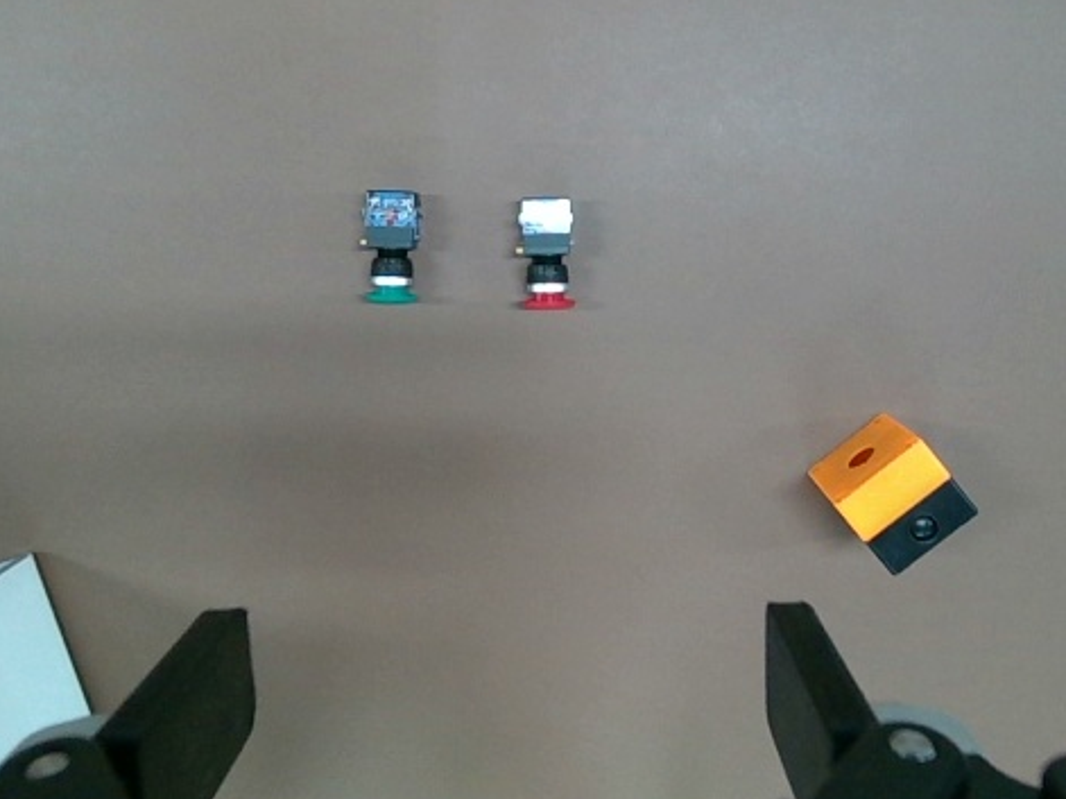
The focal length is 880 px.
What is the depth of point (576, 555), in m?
0.66
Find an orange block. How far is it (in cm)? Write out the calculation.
Location: (886, 469)
Endpoints: (836, 507), (922, 441)
Apparent size = √((922 - 836)² + (507 - 441)²) = 108 px
Actual size ≈ 7.1 cm
Distance from the camera = focal length × actual size / apparent size = 880 × 7.1 / 108 = 57.9 cm
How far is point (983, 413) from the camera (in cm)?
64.3
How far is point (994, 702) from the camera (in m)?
0.67
